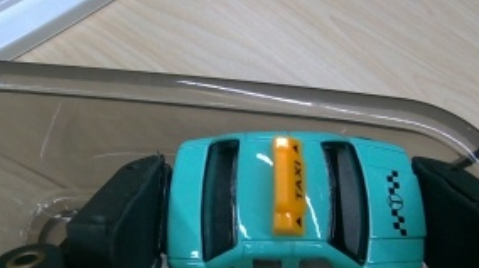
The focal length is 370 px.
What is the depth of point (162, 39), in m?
0.26
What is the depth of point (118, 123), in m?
0.24
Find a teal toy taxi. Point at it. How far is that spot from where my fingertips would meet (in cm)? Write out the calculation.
Where the fingertips would meet: at (284, 183), depth ≈ 11.2 cm
Teal toy taxi: at (294, 216), depth ≈ 7.7 cm
Forward = object depth − fingertip depth = 7.7 − 11.2 = -3.5 cm
Right of the fingertips ≈ -0.1 cm
Down from the fingertips ≈ 0.4 cm
Total distance = √(forward² + right² + down²) = √((-3.5)² + (-0.1)² + 0.4²) = 3.5 cm
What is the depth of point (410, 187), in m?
0.09
